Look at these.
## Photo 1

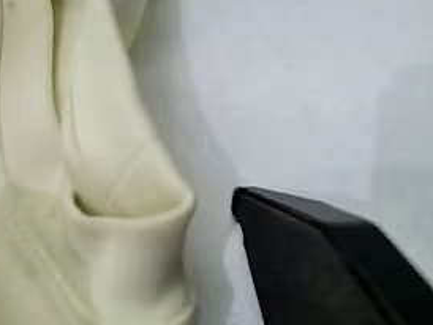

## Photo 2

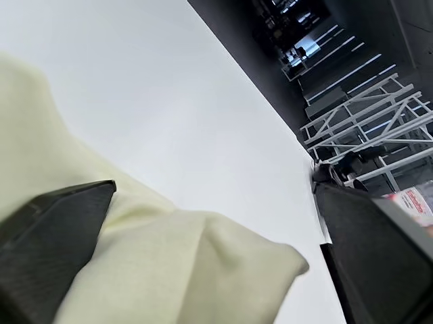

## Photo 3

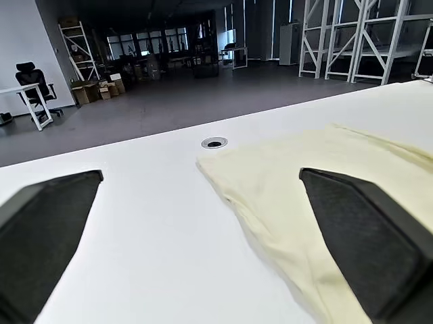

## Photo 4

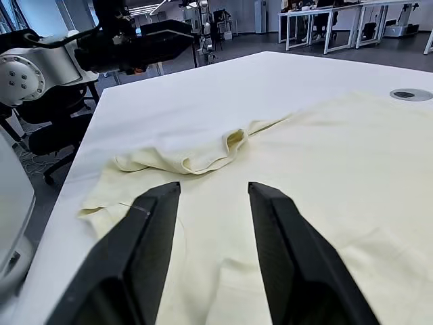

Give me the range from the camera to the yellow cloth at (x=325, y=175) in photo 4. Approximately 8.9 in.
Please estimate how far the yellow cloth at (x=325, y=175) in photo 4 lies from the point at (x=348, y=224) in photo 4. Approximately 2.7 in.
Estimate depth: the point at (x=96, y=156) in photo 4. Approximately 13.7 in.
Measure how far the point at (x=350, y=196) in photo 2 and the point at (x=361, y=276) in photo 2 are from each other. Approximately 1.0 in.
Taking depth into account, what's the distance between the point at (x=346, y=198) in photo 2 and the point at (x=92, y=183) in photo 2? Approximately 3.7 in.
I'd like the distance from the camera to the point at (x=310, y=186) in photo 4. Approximately 8.5 in.
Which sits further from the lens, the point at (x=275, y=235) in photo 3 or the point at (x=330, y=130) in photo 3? The point at (x=330, y=130) in photo 3.
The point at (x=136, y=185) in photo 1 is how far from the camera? Approximately 3.5 in.
